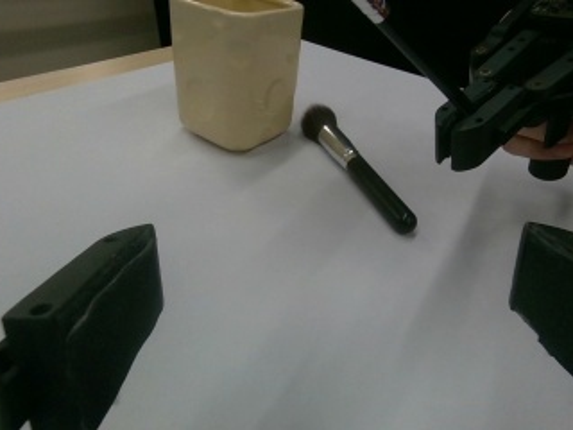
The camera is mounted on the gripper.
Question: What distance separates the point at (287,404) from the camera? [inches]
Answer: It's 6.6 inches away.

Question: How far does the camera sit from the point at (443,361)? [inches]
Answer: Approximately 7.5 inches.

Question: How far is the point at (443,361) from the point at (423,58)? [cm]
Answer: About 14.2 centimetres, straight-line.

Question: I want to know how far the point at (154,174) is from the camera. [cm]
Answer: Around 29.1 centimetres.

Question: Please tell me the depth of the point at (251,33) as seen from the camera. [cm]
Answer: 26.3 centimetres or so.

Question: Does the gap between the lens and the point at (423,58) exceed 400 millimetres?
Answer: no

